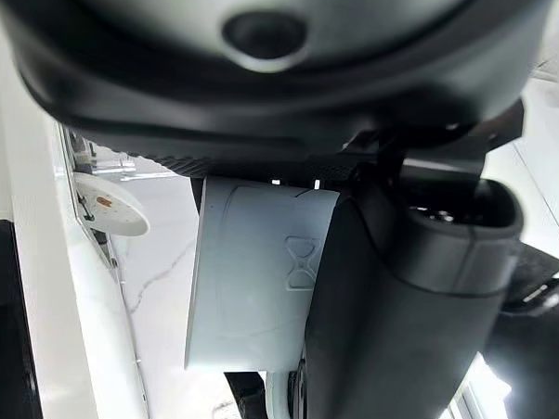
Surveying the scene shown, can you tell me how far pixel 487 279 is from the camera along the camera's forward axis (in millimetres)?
51

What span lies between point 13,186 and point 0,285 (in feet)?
0.305

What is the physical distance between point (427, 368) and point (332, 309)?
0.080ft

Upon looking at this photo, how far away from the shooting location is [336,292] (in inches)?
2.81

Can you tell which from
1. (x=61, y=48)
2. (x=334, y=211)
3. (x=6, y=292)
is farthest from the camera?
(x=6, y=292)

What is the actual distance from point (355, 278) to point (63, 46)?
0.214 feet

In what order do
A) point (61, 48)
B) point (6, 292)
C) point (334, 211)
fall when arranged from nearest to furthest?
point (61, 48), point (334, 211), point (6, 292)

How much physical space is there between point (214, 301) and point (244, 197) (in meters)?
0.035

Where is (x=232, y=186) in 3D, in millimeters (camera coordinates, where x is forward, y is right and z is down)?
(92, -15, -7)

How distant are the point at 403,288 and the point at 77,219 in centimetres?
37.0

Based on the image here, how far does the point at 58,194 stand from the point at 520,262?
360 mm

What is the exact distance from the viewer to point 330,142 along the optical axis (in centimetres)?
5.5

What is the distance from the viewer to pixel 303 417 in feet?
0.280

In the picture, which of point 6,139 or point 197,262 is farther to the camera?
point 6,139

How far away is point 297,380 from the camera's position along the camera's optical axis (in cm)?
9.2

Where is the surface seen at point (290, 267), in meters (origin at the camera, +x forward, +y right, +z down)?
(0.092, 0.004, 0.019)

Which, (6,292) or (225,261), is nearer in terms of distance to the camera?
(225,261)

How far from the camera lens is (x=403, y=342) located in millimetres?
58

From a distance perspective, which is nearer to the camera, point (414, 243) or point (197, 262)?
point (414, 243)

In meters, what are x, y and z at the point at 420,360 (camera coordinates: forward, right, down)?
(0.059, 0.031, 0.033)

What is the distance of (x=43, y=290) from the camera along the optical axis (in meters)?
0.256

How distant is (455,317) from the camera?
0.054m

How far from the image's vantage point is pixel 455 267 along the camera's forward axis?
0.050 meters
